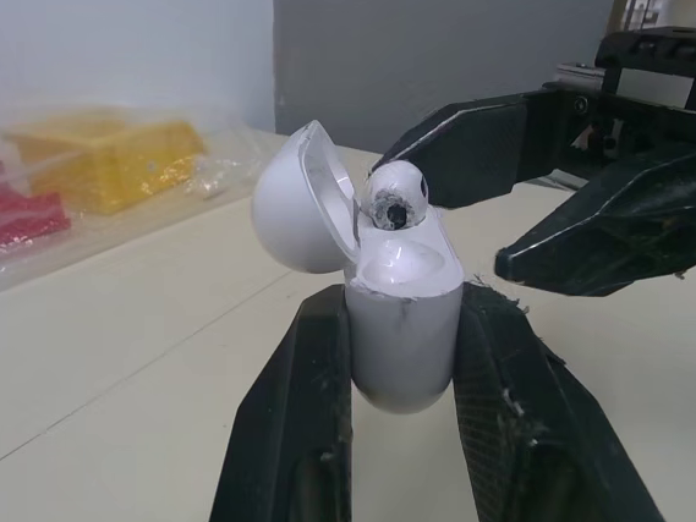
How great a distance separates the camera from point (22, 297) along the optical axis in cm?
33.5

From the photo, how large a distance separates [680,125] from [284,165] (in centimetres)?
10.3

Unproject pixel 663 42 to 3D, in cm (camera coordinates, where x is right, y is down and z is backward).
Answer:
(8.1, -5.6, -11.8)

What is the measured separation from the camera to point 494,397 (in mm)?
64

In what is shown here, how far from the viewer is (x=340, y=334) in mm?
75

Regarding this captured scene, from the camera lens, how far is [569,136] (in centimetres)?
13.7

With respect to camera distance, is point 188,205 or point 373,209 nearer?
point 373,209

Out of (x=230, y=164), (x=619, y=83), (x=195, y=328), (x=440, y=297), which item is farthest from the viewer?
(x=230, y=164)

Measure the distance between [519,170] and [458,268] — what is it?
2.74 inches

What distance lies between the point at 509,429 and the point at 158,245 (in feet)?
1.328

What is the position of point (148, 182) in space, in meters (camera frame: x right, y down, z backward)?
(-0.202, -0.079, -0.482)

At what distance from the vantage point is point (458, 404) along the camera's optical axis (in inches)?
3.24

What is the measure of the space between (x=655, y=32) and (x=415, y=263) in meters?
0.104

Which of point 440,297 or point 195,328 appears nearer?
point 440,297

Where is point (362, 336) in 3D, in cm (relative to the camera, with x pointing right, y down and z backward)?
(0.2, 1.3, -7.9)

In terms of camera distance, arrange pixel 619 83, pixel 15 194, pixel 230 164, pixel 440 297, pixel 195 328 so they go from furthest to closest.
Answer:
pixel 230 164 → pixel 15 194 → pixel 195 328 → pixel 619 83 → pixel 440 297

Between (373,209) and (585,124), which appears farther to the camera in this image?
(585,124)

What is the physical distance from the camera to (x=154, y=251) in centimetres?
40.9

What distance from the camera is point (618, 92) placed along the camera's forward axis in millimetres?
127

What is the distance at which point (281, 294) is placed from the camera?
1.145 ft

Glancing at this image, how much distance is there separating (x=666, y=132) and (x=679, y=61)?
1.8cm

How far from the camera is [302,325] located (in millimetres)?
76

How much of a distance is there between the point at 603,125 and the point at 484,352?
9.6cm
